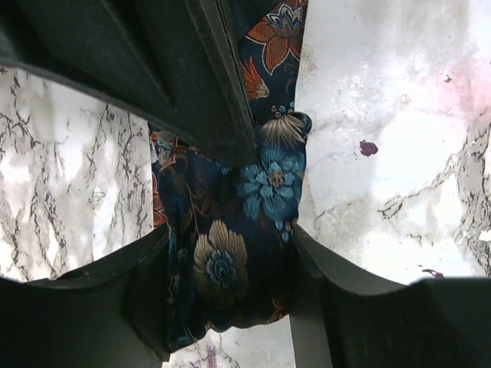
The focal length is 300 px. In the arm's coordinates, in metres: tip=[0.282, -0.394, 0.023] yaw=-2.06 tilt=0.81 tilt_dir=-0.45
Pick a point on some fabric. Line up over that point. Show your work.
Fabric: at (229, 218)
Spot straight below the gripper: (234, 225)
Error right in the picture ≈ 0.002 m
Error up in the picture ≈ 0.010 m
Picture right, in the arm's axes = (cos(yaw), sin(yaw)) = (cos(-2.06), sin(-2.06)) = (-0.470, -0.883)
Picture up, in the arm's axes = (-sin(yaw), cos(yaw)) = (0.883, -0.470)
Move = error right × picture right + error up × picture up = 0.002 × (-0.470, -0.883) + 0.010 × (0.883, -0.470) = (0.008, -0.006) m
New position = tip + move = (0.282, -0.394) + (0.008, -0.006) = (0.290, -0.400) m
Length of the move = √(0.008² + (-0.006)²) = 0.010 m
Lined up before moving (within 0.02 m)? 0.010 < 0.02, so yes
